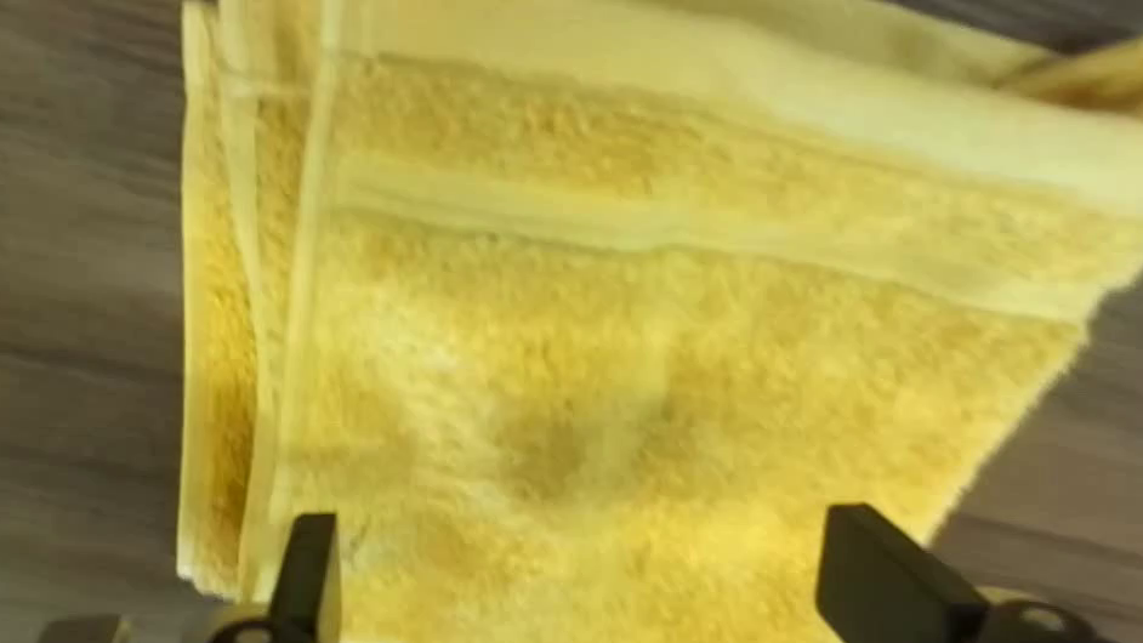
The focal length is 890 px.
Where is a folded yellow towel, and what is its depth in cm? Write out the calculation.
Pixel: (652, 363)
Edge pixels: (185, 354), (1074, 361)
Span in the image = √((1074 − 185)² + (361 − 354)²) = 889 px
True span ≈ 18.1 cm
Distance from the camera = focal length × true span ÷ span in the image = 890 × 18.1 ÷ 889 = 18.1 cm
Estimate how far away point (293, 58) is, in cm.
14.8
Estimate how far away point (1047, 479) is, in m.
0.211
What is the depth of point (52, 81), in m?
0.166
